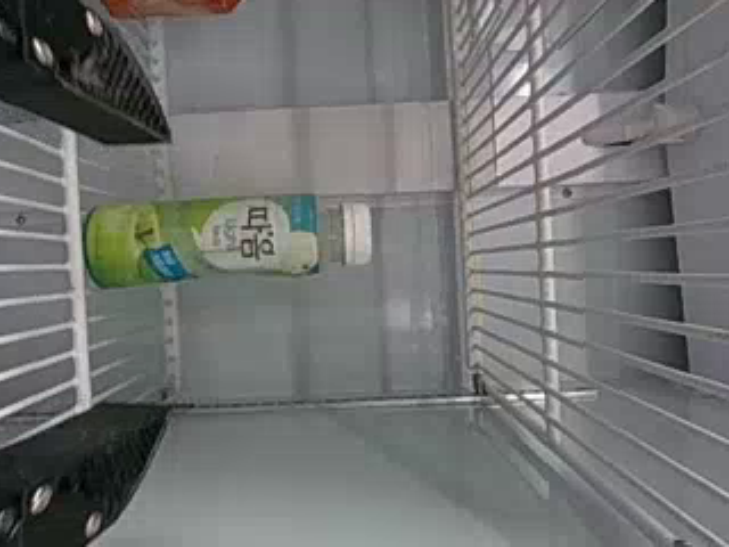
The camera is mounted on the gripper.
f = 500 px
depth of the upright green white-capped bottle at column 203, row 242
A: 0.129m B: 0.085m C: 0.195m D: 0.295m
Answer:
D
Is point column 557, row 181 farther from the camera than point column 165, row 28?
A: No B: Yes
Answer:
A
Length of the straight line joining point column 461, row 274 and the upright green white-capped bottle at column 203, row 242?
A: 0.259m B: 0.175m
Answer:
A
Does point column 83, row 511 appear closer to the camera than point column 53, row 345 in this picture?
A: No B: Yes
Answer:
B
